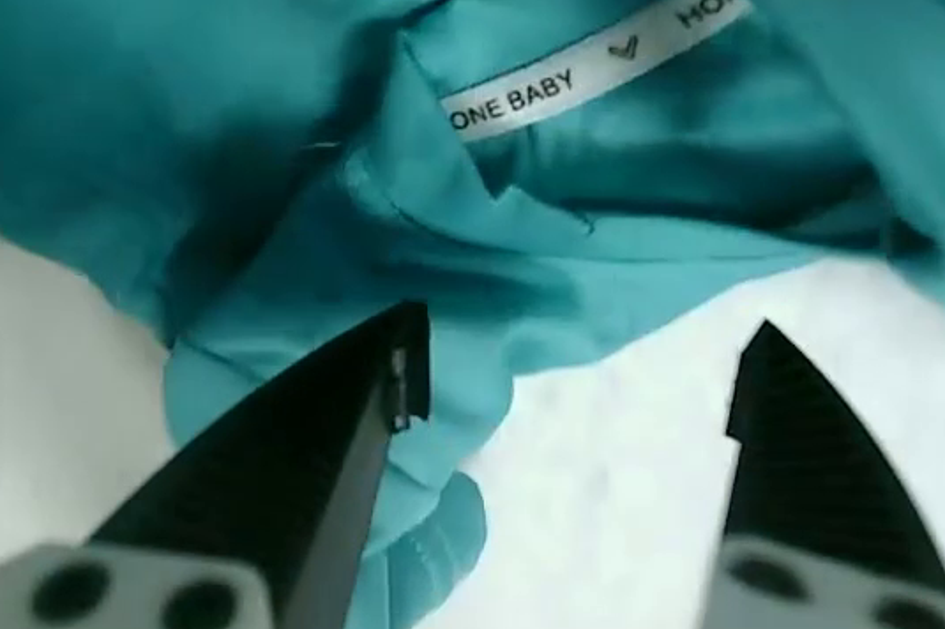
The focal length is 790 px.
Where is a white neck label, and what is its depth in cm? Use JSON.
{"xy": [615, 57], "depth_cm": 14.3}
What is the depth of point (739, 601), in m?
0.072
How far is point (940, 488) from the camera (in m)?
0.191
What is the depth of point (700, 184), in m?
0.151
